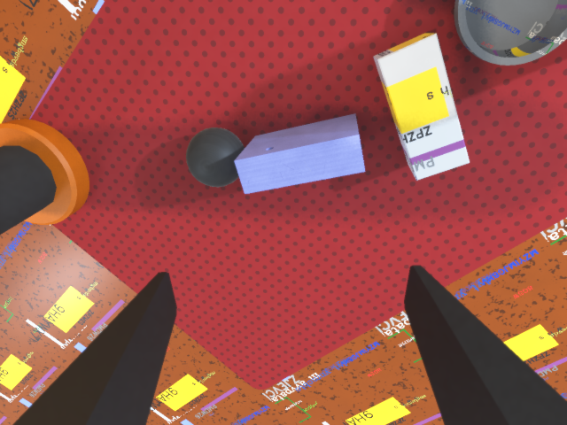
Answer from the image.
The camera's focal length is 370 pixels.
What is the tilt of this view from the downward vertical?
Around 27°
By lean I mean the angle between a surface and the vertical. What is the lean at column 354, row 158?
Around 90°
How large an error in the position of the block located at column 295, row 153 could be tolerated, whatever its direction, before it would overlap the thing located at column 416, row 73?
Around 1 inch
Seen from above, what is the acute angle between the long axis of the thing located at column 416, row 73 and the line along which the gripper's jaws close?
Around 68°
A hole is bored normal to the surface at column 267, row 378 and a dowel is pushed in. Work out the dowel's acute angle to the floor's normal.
Around 0°
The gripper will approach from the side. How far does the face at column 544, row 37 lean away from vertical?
Around 11°
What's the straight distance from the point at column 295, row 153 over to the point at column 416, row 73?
Around 3 inches
